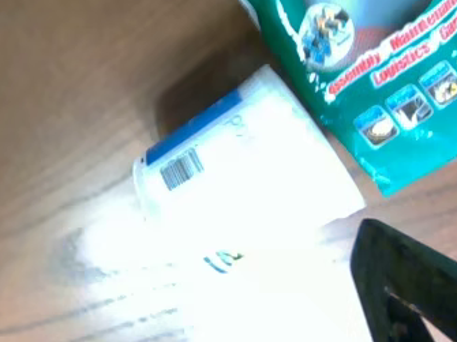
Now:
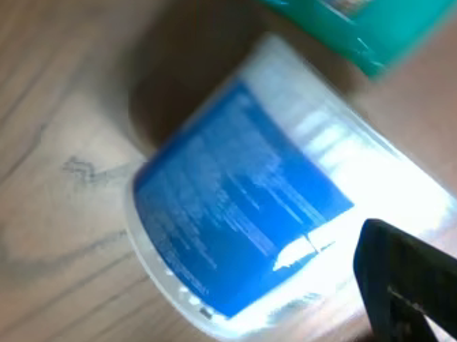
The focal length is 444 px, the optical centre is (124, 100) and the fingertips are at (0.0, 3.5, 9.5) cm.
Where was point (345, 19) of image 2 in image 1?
[372, 145]
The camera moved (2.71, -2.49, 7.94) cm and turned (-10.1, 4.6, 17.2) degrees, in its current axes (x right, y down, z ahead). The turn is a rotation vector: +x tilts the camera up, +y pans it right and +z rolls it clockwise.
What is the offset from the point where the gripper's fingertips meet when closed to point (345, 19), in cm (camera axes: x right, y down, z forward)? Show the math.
In image 1: (372, 145)
Lens distortion: small
Without the rotation = (372, 145) rotated by (10.1, -4.6, -17.2) degrees = (321, -1)
Shift in x = 321 - 345 = -24 px
Pixels from centre = 321 - 124 = 197 px
Depth = (focal length · move right - pixels from centre · move ahead) / shift = (444 · 2.71 - 197 · 7.94) / (-24) = (1203.24 - 1564.18) / (-24) = -360.94 / (-24) = 15.0 cm
Right of the camera = (x - centre x) · depth / focal length = (345 - 124) · 15.0 / 444 = 7.5 cm
Down from the camera = (y - centre y) · depth / focal length = (19 - 100) · 15.0 / 444 = -2.7 cm
From the fingertips = (right, down, depth) - fingertips = (7.5, -2.7, 15.0) - (0.0, 3.5, 9.5) = (7.5, -6.2, 5.5) cm
Between the fingers? no
